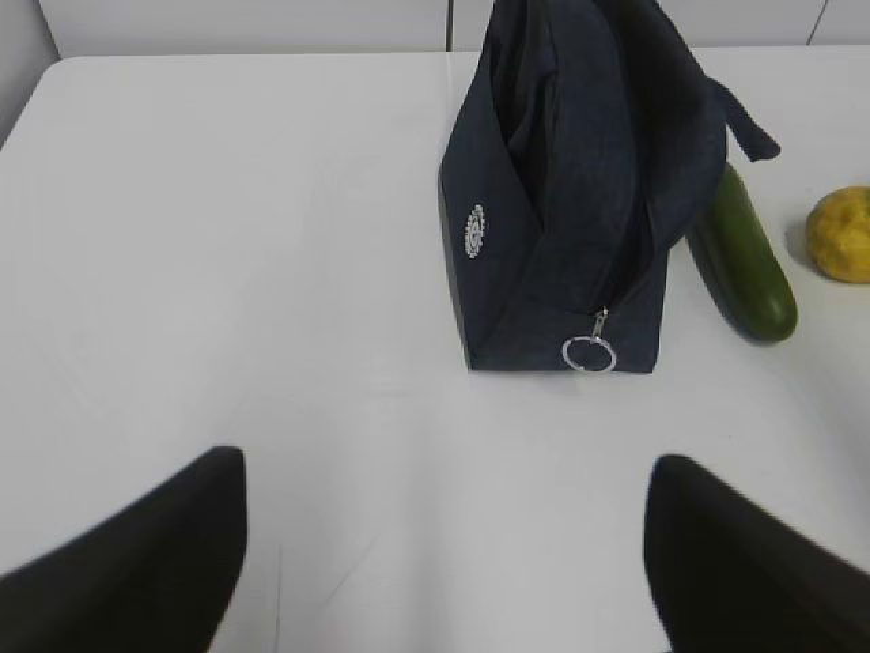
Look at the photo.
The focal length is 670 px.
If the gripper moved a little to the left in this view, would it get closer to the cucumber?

No.

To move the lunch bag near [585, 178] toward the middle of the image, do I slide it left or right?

Left.

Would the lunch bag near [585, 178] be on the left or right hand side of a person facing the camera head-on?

Left.

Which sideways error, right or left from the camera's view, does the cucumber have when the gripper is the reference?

Right.

